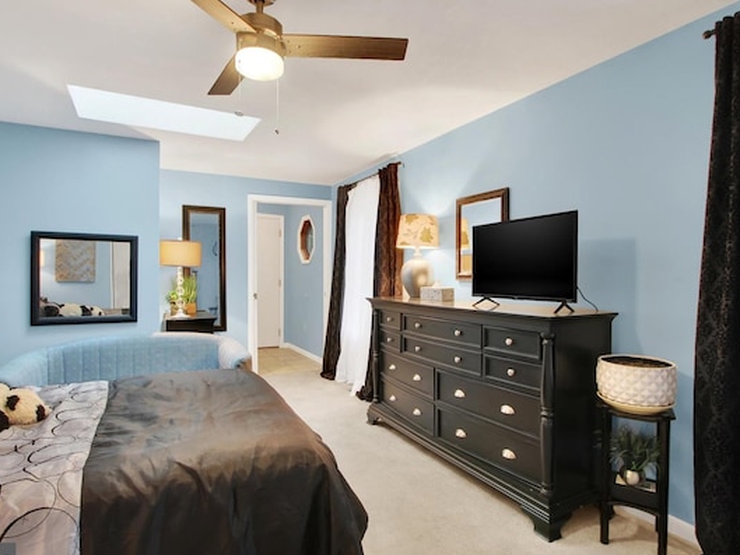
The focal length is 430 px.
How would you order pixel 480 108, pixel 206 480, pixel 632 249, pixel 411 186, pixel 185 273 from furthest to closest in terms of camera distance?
1. pixel 185 273
2. pixel 411 186
3. pixel 480 108
4. pixel 632 249
5. pixel 206 480

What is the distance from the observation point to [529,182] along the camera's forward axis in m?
2.90

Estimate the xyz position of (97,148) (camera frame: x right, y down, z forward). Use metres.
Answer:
(-2.32, -1.09, 3.61)

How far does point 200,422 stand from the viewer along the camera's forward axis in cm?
176

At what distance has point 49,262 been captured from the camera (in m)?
3.46

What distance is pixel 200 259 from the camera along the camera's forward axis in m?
4.54

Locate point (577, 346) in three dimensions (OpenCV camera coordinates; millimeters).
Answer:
(1092, 361, 2268)

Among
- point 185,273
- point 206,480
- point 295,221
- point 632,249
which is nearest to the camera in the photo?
point 206,480

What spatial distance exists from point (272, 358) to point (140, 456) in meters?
5.05

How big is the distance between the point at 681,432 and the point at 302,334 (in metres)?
5.26

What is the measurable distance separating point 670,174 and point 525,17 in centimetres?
106

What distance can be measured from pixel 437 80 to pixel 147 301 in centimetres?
305

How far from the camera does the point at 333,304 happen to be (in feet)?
17.5

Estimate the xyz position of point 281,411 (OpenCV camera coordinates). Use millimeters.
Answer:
(-388, 590, 1881)

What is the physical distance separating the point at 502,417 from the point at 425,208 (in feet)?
6.79

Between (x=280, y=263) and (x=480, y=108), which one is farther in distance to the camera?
(x=280, y=263)

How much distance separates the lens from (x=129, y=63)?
2379mm

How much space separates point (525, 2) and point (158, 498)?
2361mm

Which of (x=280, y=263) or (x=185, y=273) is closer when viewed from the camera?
(x=185, y=273)

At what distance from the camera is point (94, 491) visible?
128 cm

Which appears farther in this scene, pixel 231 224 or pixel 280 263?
pixel 280 263

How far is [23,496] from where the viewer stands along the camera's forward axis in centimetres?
123

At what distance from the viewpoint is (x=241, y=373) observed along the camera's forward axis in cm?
255
